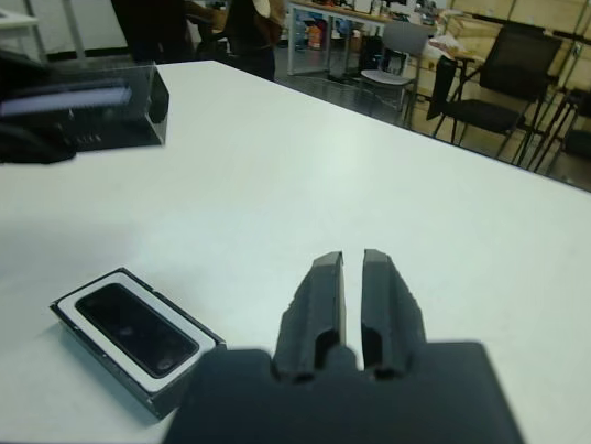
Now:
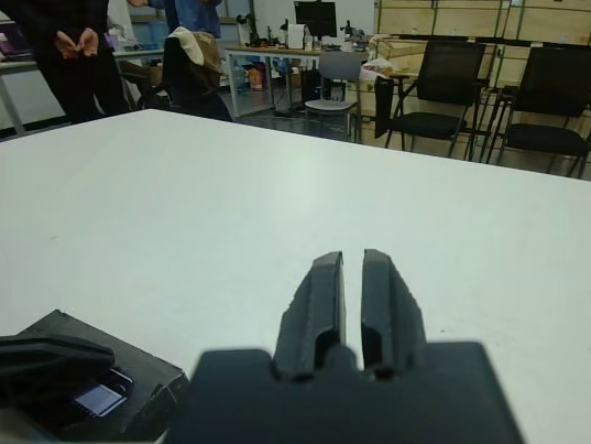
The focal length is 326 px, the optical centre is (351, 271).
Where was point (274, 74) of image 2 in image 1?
[335, 34]
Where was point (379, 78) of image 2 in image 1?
[443, 58]
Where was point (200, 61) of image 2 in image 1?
[266, 13]
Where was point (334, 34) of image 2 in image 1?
[403, 2]
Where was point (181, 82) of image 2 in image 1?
[242, 32]
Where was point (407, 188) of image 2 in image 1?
[450, 187]
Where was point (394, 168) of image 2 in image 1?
[440, 162]
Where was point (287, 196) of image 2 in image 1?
[330, 175]
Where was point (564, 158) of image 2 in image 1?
out of view
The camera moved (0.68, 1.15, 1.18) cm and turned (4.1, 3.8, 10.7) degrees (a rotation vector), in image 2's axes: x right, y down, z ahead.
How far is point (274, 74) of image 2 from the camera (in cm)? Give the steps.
In image 1: (335, 34)
Lens distortion: small
With the camera's turn undone = (335, 34) rotated by (-4.1, -3.8, -10.7) degrees = (275, 74)
Parallax in x = 275 - 274 = 1 px, too small to triangulate
Depth by eye: about 396.3 cm
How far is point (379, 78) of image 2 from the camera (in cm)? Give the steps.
In image 1: (443, 58)
Lens distortion: small
With the camera's turn undone = (443, 58) rotated by (-4.1, -3.8, -10.7) degrees = (380, 82)
Parallax in y = 82 - 78 = 4 px, too small to triangulate
Depth by eye: about 221.8 cm
